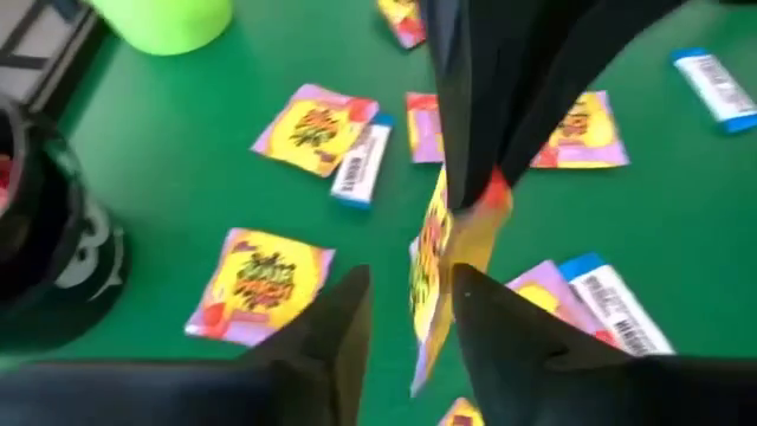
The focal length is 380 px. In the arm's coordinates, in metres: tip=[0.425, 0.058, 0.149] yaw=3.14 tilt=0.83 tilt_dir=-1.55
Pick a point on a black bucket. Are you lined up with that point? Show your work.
Black bucket: at (62, 238)
Where the gripper would land if lowered straight down: (405, 357)
Error right in the image ≈ -0.178 m
Error up in the image ≈ 0.048 m
Image right, in the arm's axes = (cos(yaw), sin(yaw)) = (cos(3.14), sin(3.14)) = (-1.000, 0.002)
Image up, in the arm's axes = (-sin(yaw), cos(yaw)) = (-0.002, -1.000)
Move = error right × image right + error up × image up = -0.178 × (-1.000, 0.002) + 0.048 × (-0.002, -1.000) = (0.178, -0.048) m
Goal = tip + move = (0.425, 0.058) + (0.178, -0.048) = (0.603, 0.010) m
Distance to move = √(0.178² + (-0.048)²) = 0.184 m
Lined up (within 0.02 m)? 0.184 ≥ 0.02, so no
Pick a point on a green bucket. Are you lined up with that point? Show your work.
Green bucket: at (167, 27)
Where the gripper would land if lowered straight down: (405, 357)
Error right in the image ≈ -0.200 m
Error up in the image ≈ 0.267 m
Image right, in the arm's axes = (cos(yaw), sin(yaw)) = (cos(3.14), sin(3.14)) = (-1.000, 0.002)
Image up, in the arm's axes = (-sin(yaw), cos(yaw)) = (-0.002, -1.000)
Move = error right × image right + error up × image up = -0.200 × (-1.000, 0.002) + 0.267 × (-0.002, -1.000) = (0.199, -0.267) m
Goal = tip + move = (0.425, 0.058) + (0.199, -0.267) = (0.624, -0.209) m
Distance to move = √(0.199² + (-0.267)²) = 0.333 m
Lined up (within 0.02 m)? 0.333 ≥ 0.02, so no
